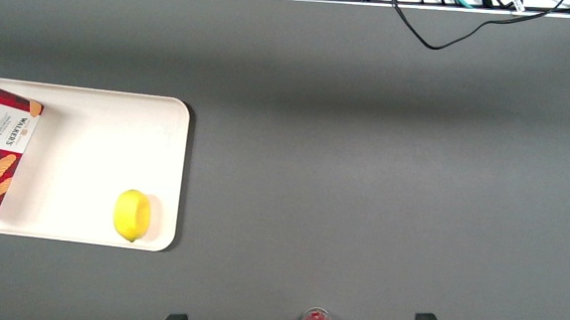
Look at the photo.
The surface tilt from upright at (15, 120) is 0 degrees.
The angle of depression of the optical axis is 81 degrees.
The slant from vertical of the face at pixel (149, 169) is 89 degrees.
